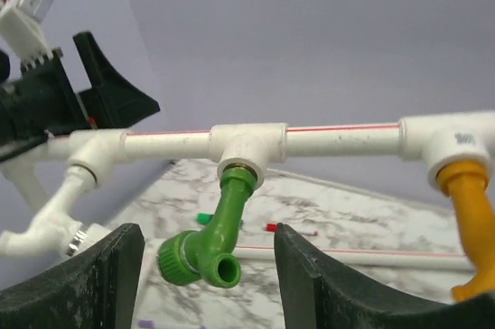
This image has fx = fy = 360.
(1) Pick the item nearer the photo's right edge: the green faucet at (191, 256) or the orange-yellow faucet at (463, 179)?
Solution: the orange-yellow faucet
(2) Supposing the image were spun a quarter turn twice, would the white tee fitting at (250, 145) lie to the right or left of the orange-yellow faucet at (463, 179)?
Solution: right
